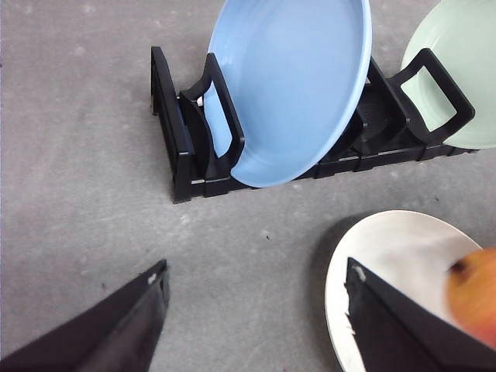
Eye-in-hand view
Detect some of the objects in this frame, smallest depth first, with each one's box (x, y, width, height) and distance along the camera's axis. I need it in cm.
1. orange round fruit: [447, 247, 49, 102], 28.3 cm
2. blue plate: [204, 0, 168, 188], 31.3 cm
3. white plate: [325, 211, 155, 161], 36.2 cm
4. black dish rack: [151, 46, 326, 157], 38.1 cm
5. light green plate: [402, 0, 94, 149], 43.8 cm

